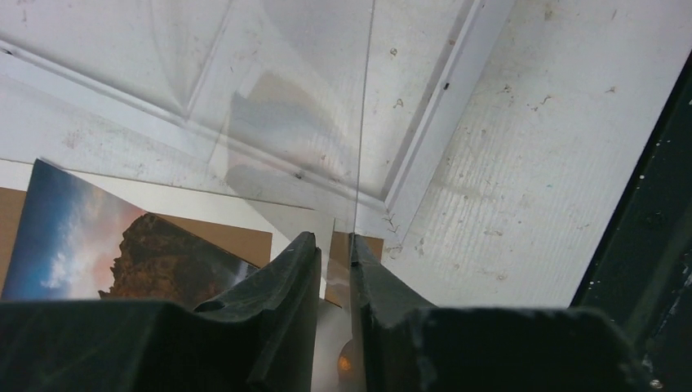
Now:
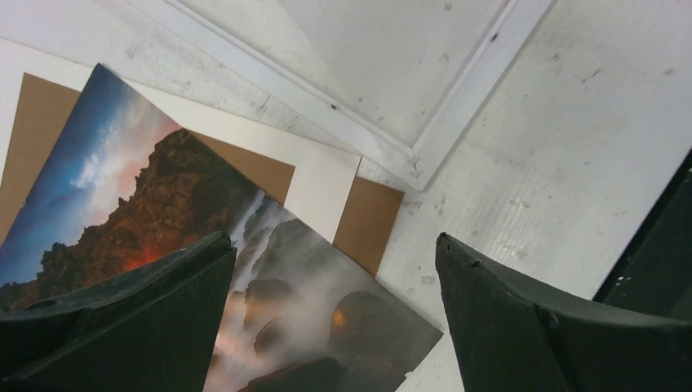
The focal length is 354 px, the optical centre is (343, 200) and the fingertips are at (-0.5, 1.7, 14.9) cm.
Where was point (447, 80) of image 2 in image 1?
[406, 125]
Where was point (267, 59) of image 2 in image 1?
[215, 132]
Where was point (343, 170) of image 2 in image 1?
[320, 228]
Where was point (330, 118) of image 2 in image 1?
[297, 188]
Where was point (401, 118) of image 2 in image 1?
[368, 170]
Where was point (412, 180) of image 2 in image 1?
[389, 226]
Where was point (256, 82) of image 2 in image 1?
[212, 156]
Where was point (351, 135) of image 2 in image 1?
[321, 196]
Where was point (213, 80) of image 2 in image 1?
[167, 158]
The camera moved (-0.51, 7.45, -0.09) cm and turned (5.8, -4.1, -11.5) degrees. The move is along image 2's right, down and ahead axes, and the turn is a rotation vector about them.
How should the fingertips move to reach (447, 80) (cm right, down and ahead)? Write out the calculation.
In image 1: (406, 125)
Lens distortion: small
Corrected for the turn = (406, 125) rotated by (-5.8, 4.1, 11.5) degrees = (442, 177)
Parallax in y = 177 − 80 = 97 px
Pixels from centre = 177 − 200 = -23 px
Depth = (focal length × move down − pixels from centre × move ahead) ÷ parallax = (354 × 7.45 − (-23) × (-0.09)) ÷ 97 = (2637.3 − 2.07) ÷ 97 = 2635.23 ÷ 97 = 27.2 cm
Right of the camera = (x − centre x) × depth ÷ focal length = (447 − 343) × 27.2 ÷ 354 = 8.0 cm
Down from the camera = (y − centre y) × depth ÷ focal length = (80 − 200) × 27.2 ÷ 354 = -9.2 cm
Offset = (right, down, depth) − fingertips = (8.0, -9.2, 27.2) − (-0.5, 1.7, 14.9) = (8.5, -10.9, 12.3) cm
Is that point where the fingertips would close? no
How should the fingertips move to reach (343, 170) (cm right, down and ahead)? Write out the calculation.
In image 1: (320, 228)
Lens distortion: small
Corrected for the turn = (320, 228) rotated by (-5.8, 4.1, 11.5) degrees = (336, 261)
Parallax in y = 261 − 170 = 91 px
Pixels from centre = 261 − 200 = 61 px
Depth = (focal length × move down − pixels from centre × move ahead) ÷ parallax = (354 × 7.45 − 61 × (-0.09)) ÷ 91 = (2637.3 − (-5.49)) ÷ 91 = 2642.79 ÷ 91 = 29.0 cm
Right of the camera = (x − centre x) × depth ÷ focal length = (343 − 343) × 29.0 ÷ 354 = 0.0 cm
Down from the camera = (y − centre y) × depth ÷ focal length = (170 − 200) × 29.0 ÷ 354 = -2.5 cm
Offset = (right, down, depth) − fingertips = (0.0, -2.5, 29.0) − (-0.5, 1.7, 14.9) = (0.5, -4.2, 14.1) cm
Is that point where the fingertips would close? no
